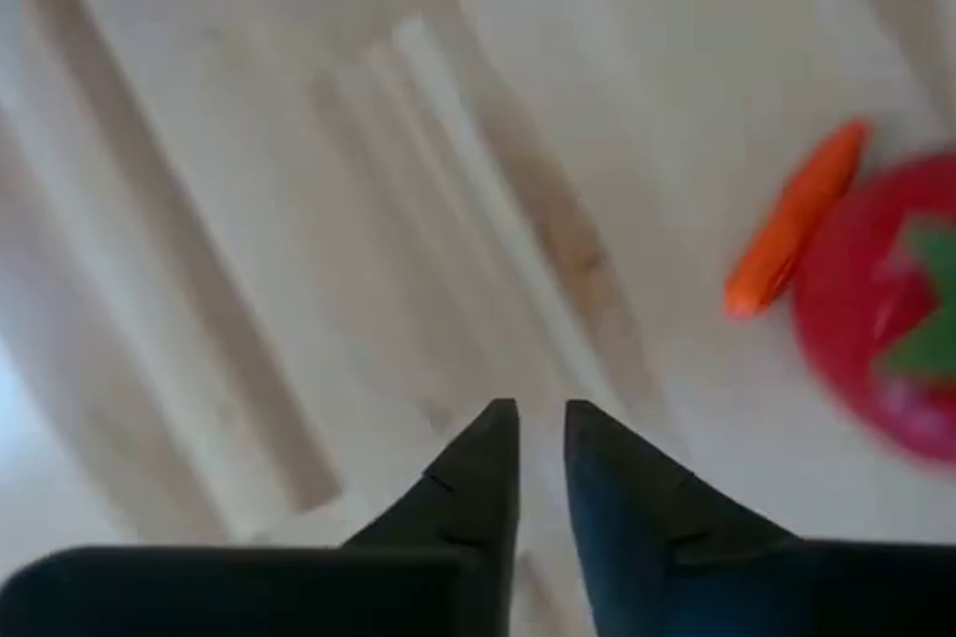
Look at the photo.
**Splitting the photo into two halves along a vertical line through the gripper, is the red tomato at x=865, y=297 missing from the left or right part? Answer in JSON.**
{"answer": "left"}

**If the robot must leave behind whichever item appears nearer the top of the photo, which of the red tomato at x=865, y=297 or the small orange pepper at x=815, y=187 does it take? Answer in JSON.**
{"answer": "the red tomato"}

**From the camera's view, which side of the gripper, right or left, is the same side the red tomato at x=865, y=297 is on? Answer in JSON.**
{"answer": "right"}

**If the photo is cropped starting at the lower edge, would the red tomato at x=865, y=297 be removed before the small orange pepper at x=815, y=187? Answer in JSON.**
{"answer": "yes"}

